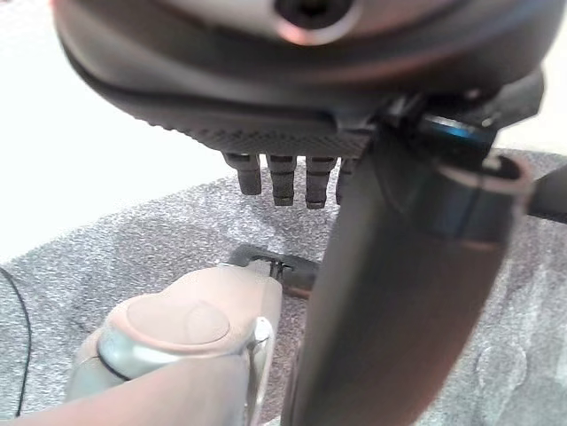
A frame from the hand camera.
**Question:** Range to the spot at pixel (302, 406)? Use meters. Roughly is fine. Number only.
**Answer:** 0.10

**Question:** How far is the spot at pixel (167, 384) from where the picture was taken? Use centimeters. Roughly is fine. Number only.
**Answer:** 13

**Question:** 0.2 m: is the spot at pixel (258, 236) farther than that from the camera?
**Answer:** Yep.

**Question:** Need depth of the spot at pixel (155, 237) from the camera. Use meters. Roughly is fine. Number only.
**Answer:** 0.49

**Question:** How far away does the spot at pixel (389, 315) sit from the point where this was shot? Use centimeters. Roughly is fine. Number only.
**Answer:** 7

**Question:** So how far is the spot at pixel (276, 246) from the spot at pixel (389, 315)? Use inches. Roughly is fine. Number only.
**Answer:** 18

